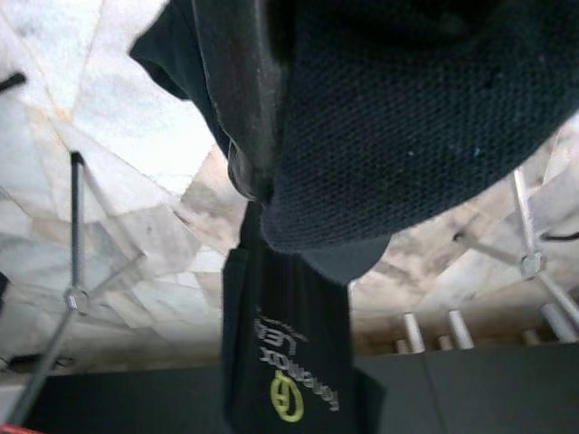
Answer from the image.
- State how much farther from the camera the spot at pixel (33, 37) is than the spot at pixel (405, 203).
- 0.654 m
- Given the spot at pixel (469, 268) and the spot at pixel (406, 89), return the one farther from the camera.
- The spot at pixel (469, 268)
- i need the depth for the spot at pixel (108, 32)
- 0.724 m
- The spot at pixel (469, 268) and the spot at pixel (108, 32): distance?
- 1.288 m
